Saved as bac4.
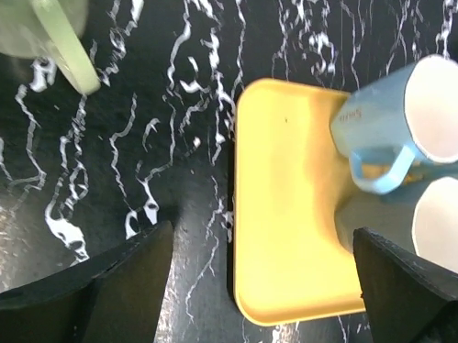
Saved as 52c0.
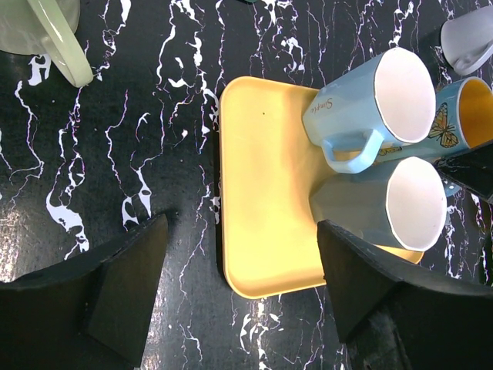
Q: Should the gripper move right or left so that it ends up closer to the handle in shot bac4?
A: Left.
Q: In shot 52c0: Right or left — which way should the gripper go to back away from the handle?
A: Right.
